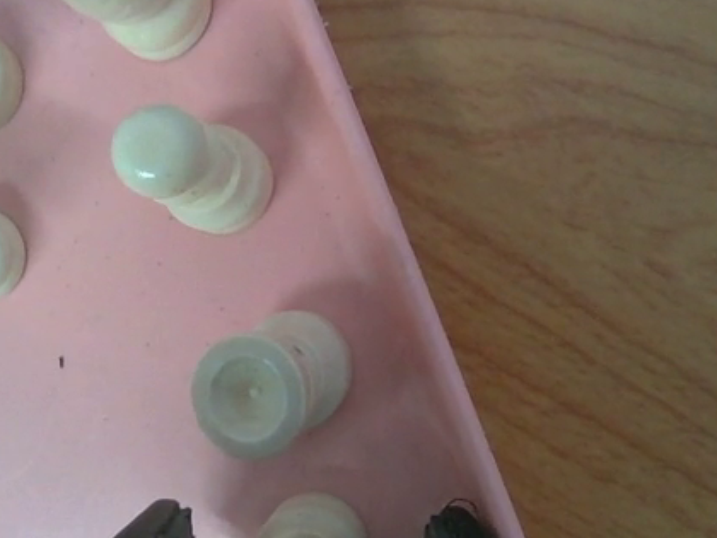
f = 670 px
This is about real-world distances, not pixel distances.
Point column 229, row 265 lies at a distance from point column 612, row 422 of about 6.1 centimetres.
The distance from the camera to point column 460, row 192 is 10.1 centimetres.
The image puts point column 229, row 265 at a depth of 10.3 centimetres.
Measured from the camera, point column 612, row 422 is 9.7 centimetres away.
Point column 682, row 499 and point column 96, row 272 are 9.4 centimetres apart.
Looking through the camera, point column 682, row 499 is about 9.6 centimetres away.
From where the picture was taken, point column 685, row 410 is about 9.6 centimetres away.
